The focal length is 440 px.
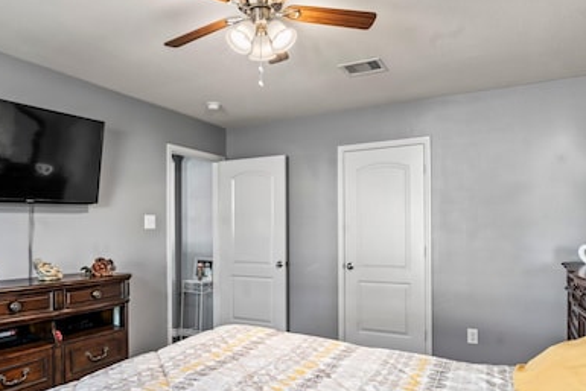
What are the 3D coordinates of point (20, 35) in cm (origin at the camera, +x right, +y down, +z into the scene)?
(-159, -92, 260)

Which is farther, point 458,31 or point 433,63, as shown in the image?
point 433,63

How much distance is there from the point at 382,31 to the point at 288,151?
6.79 ft

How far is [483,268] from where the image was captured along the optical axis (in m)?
3.74

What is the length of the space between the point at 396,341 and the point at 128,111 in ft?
10.1

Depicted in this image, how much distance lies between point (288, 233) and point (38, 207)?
7.59 ft

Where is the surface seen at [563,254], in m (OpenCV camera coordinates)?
(2.07, 0.47, 3.49)

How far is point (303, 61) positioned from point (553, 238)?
2340 mm

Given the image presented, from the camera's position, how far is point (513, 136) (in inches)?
146

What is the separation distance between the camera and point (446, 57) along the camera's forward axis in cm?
308

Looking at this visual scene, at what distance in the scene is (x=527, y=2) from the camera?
7.77 ft

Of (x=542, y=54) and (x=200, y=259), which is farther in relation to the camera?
(x=200, y=259)

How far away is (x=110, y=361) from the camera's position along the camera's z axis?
9.58 feet

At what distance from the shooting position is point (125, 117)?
12.2 ft

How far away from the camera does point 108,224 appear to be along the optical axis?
11.4 feet

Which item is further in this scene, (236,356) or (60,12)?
(60,12)

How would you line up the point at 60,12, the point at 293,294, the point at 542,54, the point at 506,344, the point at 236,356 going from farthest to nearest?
the point at 293,294
the point at 506,344
the point at 542,54
the point at 60,12
the point at 236,356

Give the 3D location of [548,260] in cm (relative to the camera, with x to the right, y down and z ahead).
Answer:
(198, 53, 353)

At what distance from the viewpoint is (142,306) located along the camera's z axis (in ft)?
12.1

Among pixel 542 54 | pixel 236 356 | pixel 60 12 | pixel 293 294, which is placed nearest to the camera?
pixel 236 356

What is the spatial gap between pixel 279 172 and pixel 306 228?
63 cm

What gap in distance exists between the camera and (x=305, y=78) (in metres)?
3.43

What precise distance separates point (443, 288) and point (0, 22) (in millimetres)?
3665
